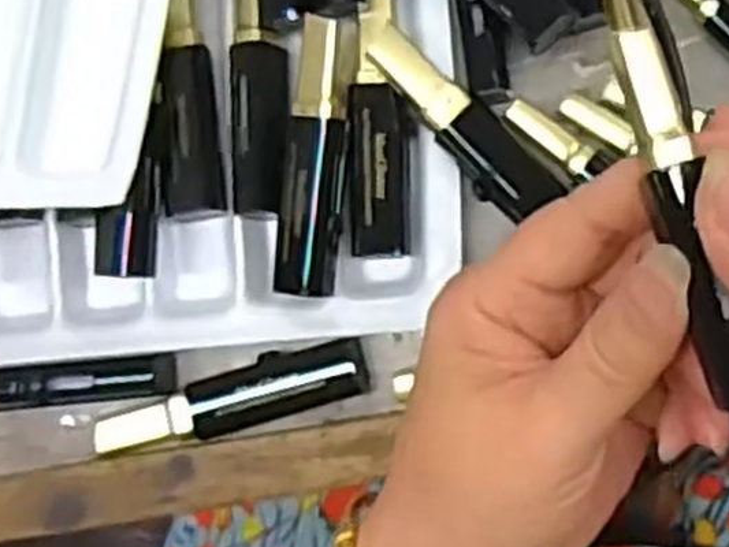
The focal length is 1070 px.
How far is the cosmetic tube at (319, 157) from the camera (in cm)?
32.0
